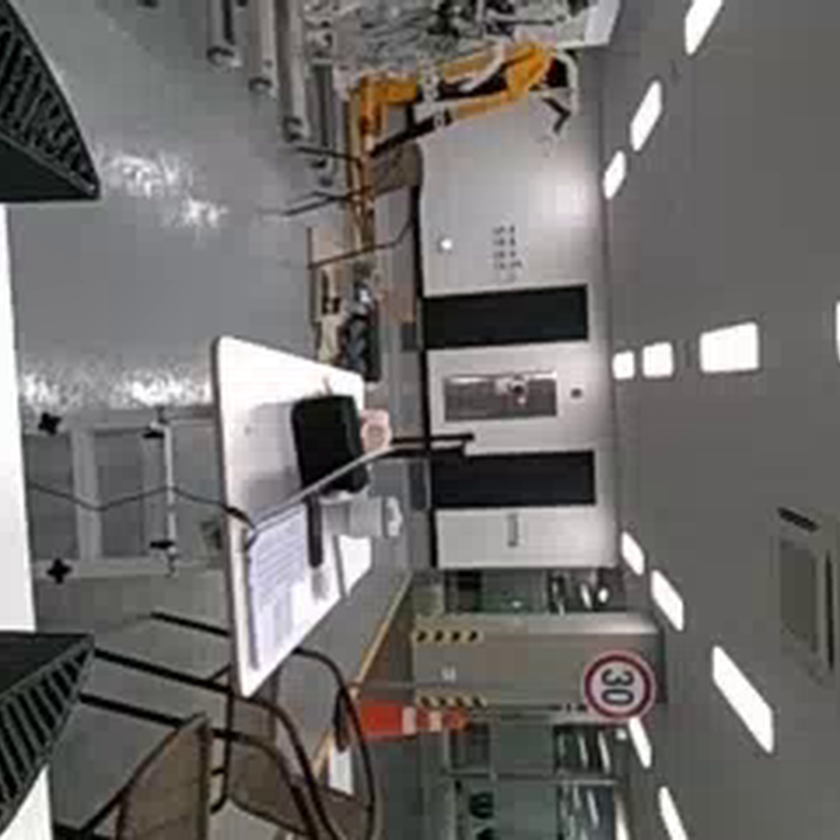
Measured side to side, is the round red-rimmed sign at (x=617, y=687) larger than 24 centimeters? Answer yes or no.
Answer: yes
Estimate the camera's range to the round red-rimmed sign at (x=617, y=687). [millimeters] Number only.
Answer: 4767
